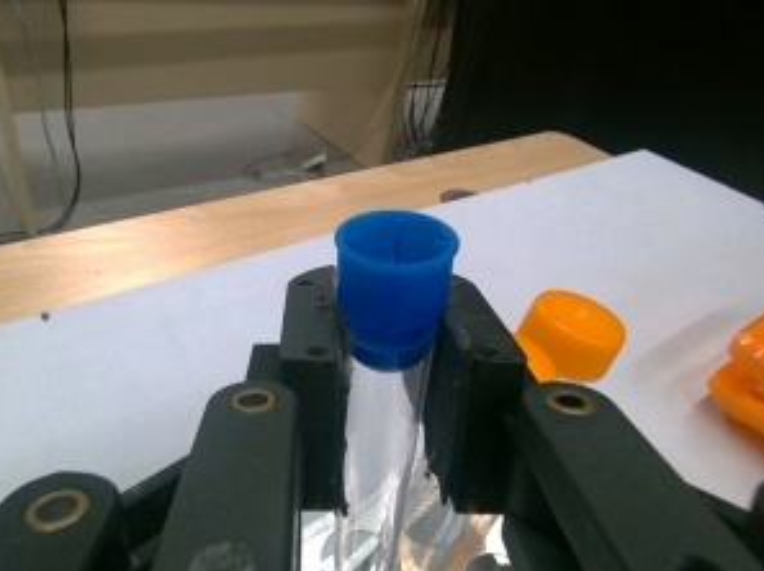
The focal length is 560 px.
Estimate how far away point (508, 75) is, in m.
1.381
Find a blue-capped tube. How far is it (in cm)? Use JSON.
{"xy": [392, 302], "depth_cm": 8.4}
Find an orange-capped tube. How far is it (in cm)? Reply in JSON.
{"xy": [574, 327], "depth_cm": 12.0}
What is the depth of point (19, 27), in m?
1.219
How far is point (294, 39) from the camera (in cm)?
160.0
